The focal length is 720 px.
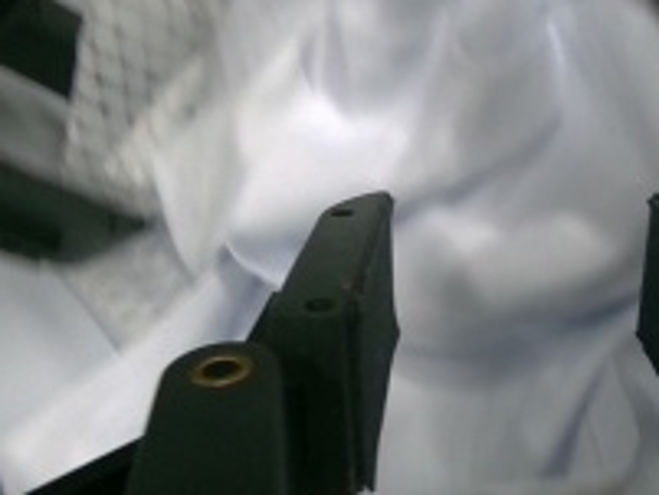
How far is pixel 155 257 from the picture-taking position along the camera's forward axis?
185 mm

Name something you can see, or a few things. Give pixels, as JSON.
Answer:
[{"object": "garment", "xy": [454, 113]}]

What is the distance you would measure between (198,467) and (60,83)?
0.156 meters

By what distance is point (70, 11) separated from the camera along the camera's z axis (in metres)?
0.191

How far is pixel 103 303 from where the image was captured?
0.190m

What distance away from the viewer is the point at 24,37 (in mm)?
188

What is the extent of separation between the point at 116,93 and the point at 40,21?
0.086ft

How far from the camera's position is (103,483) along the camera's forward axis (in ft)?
0.234

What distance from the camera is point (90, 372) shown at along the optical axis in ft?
0.620

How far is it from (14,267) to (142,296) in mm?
39

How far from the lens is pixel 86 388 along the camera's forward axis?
0.185 meters

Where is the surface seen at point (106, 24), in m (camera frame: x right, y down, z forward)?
(-0.051, -0.052, 0.176)

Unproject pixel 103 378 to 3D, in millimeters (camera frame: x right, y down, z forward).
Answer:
(-52, 31, 182)

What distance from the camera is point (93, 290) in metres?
0.191
